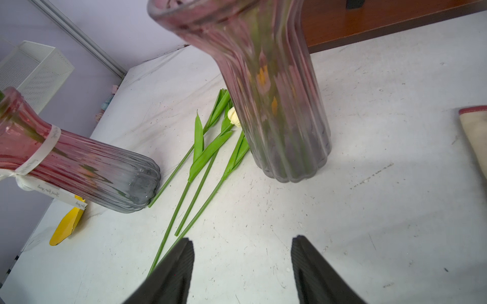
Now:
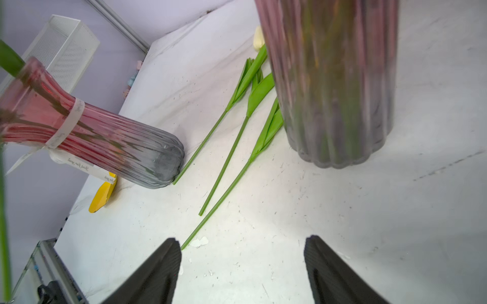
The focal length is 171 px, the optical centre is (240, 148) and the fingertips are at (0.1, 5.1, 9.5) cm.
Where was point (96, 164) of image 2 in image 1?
[66, 189]
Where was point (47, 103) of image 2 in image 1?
[22, 131]
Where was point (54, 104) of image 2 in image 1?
[30, 132]
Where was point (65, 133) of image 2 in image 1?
[38, 159]
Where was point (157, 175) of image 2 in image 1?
[132, 198]
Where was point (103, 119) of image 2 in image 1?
[79, 144]
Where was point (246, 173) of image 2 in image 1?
[220, 191]
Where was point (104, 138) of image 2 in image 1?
[78, 163]
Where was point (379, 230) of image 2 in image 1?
[328, 232]
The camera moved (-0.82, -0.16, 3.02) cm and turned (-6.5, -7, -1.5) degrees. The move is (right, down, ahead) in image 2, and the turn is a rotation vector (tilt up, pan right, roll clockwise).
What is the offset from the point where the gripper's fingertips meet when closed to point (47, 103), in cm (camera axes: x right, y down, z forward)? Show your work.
Same point in image 1: (22, 131)
Lens distortion: small
Without the rotation = (22, 131) rotated by (6.5, 7, 1.5) degrees = (67, 110)
Shift in x = 67 - 47 = 20 px
Pixels from centre = 67 - 240 = -173 px
Depth = (focal length * move right - pixels from centre * move ahead) / shift = (171 * (-0.82) - (-173) * 3.02) / 20 = (-140.22 - (-522.46)) / 20 = 382.24 / 20 = 19.1 cm
Right of the camera: about -21.7 cm
Down from the camera: about -4.7 cm
From the fingertips = (right, down, depth) - fingertips = (-21.7, -4.7, 19.1) - (0.1, 5.1, 9.5) = (-21.8, -9.8, 9.6) cm
Would closing now pinch that exact spot? no
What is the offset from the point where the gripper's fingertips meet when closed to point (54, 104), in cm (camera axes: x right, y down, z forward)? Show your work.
Same point in image 1: (30, 132)
Lens distortion: small
Without the rotation = (30, 132) rotated by (6.5, 7, 1.5) degrees = (73, 111)
Shift in x = 73 - 54 = 19 px
Pixels from centre = 73 - 240 = -167 px
Depth = (focal length * move right - pixels from centre * move ahead) / shift = (171 * (-0.82) - (-167) * 3.02) / 19 = (-140.22 - (-504.34)) / 19 = 364.12 / 19 = 19.2 cm
Right of the camera: about -21.0 cm
Down from the camera: about -4.6 cm
From the fingertips = (right, down, depth) - fingertips = (-21.0, -4.6, 19.2) - (0.1, 5.1, 9.5) = (-21.1, -9.7, 9.7) cm
Would closing now pinch that exact spot? no
